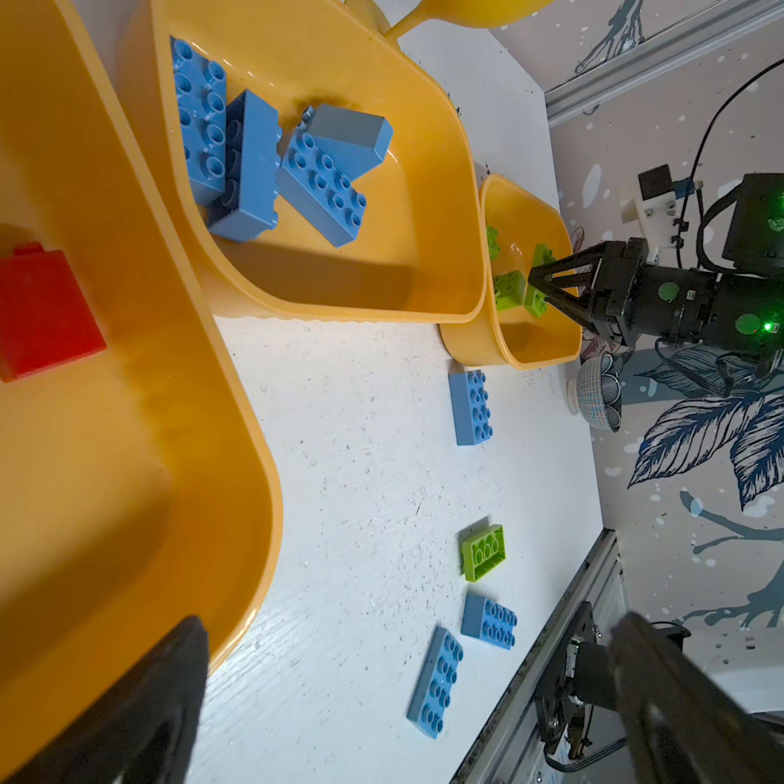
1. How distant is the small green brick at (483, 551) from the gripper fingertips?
Distance is 0.337 m.
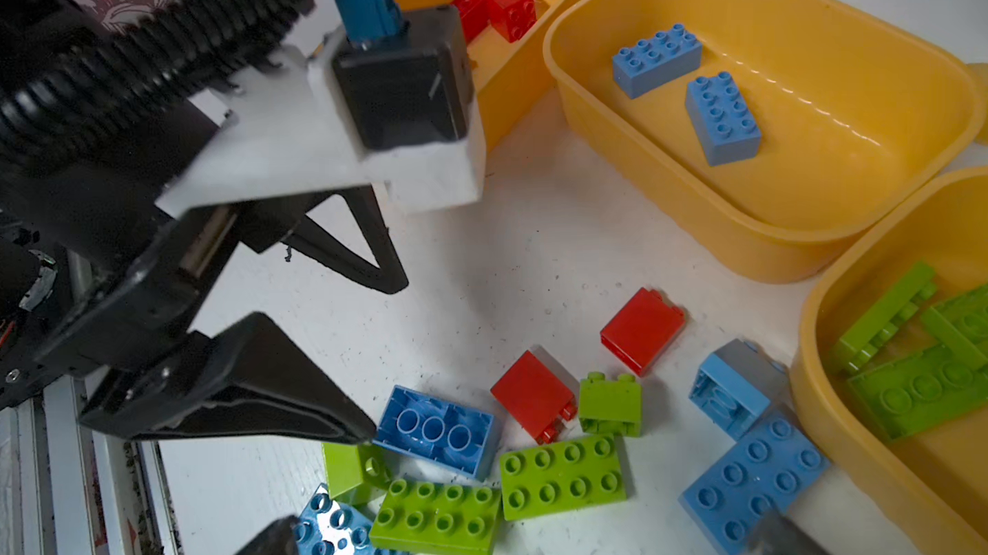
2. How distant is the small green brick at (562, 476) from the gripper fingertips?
Distance is 0.157 m.
